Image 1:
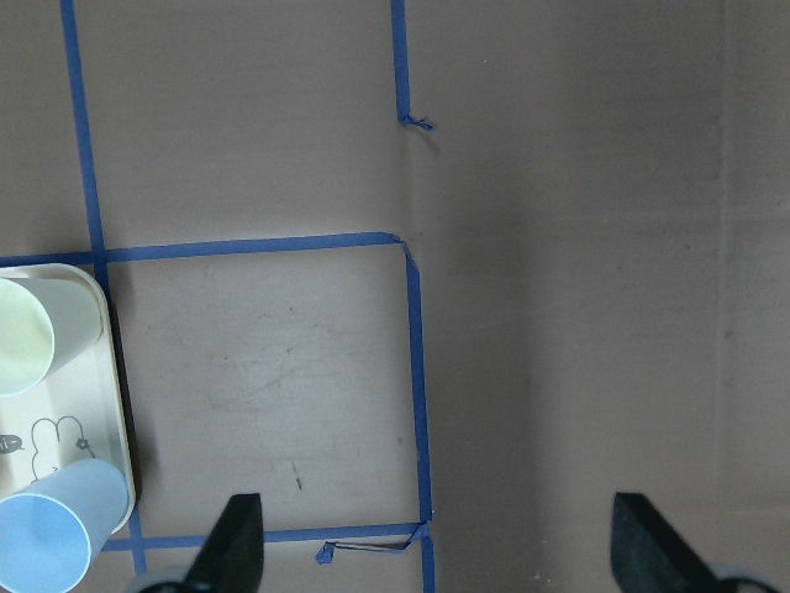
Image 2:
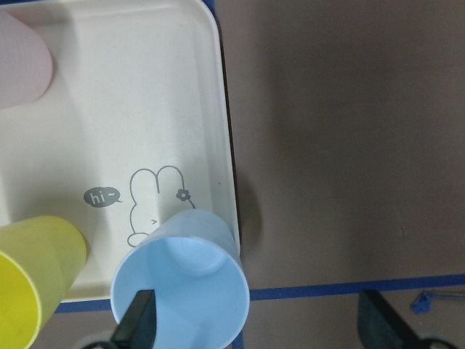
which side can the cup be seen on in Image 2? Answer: left
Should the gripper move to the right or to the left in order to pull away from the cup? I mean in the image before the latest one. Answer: right
